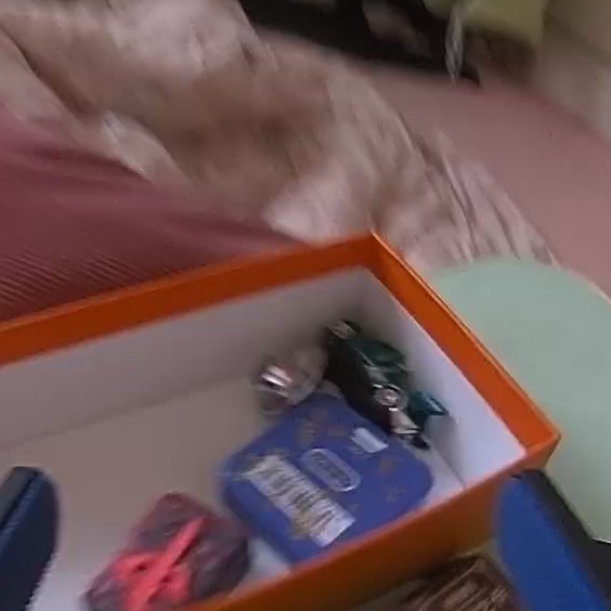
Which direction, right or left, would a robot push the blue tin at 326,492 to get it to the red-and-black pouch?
left
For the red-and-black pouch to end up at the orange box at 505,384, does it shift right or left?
right
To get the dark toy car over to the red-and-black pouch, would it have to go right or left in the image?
left
